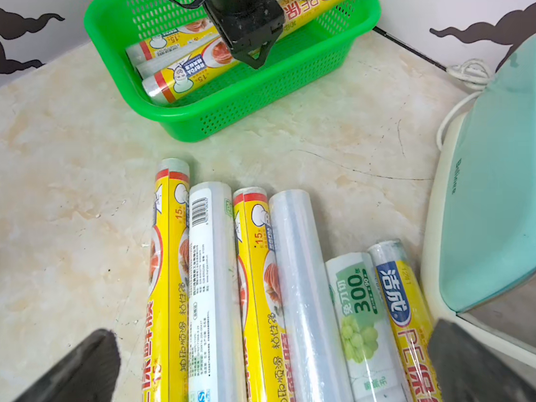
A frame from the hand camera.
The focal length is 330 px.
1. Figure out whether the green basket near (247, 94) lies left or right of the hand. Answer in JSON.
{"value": "left"}
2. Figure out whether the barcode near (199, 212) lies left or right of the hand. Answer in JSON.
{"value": "left"}
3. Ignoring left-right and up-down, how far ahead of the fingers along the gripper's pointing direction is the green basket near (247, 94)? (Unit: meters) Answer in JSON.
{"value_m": 0.341}
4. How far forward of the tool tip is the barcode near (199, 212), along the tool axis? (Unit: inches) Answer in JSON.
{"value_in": 8.7}
